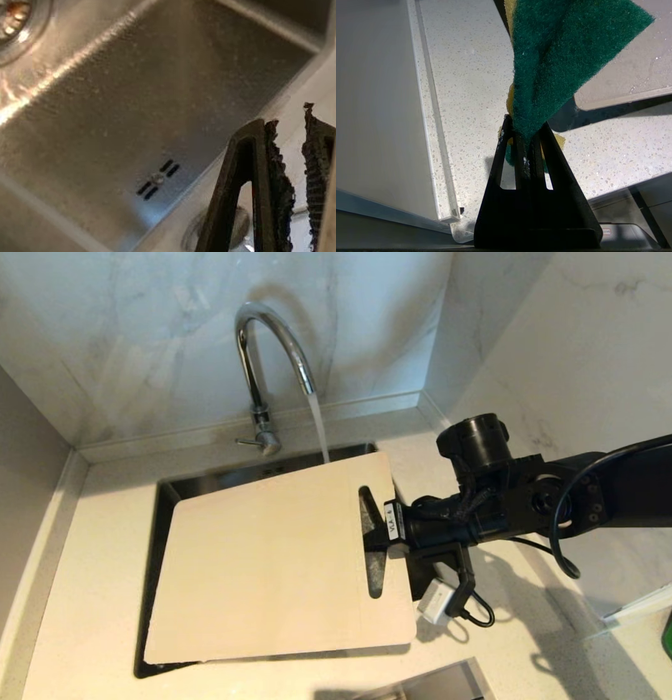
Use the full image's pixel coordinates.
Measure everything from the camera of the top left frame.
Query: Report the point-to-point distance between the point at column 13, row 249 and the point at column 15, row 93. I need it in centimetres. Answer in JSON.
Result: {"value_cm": 15.8}
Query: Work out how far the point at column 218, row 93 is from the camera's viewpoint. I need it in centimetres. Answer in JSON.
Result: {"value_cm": 56.3}
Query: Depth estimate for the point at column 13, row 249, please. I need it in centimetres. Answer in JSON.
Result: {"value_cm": 48.0}
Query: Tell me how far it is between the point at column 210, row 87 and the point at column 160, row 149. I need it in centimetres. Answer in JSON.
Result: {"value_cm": 9.3}
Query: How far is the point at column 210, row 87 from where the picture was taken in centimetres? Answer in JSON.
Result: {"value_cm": 56.8}
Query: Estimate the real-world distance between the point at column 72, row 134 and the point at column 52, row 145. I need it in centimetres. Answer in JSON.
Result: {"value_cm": 2.3}
